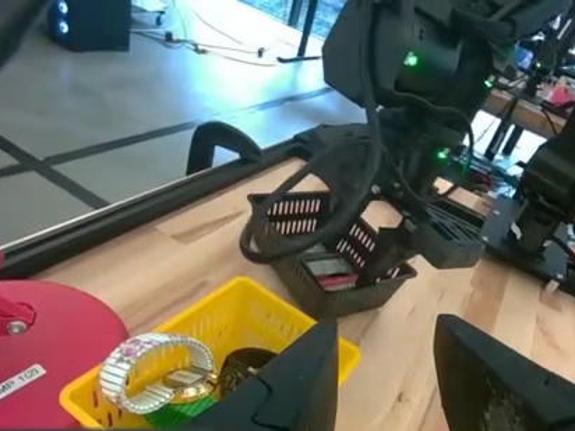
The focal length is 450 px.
Operator: Splitting the photo down the middle, which half would be safe to throw away if the metal-banded wristwatch is needed, left or right?
Robot: Right
Operator: Which way, right or left, is the wrong direction to pan the camera to centre the metal-banded wristwatch?
Robot: Right
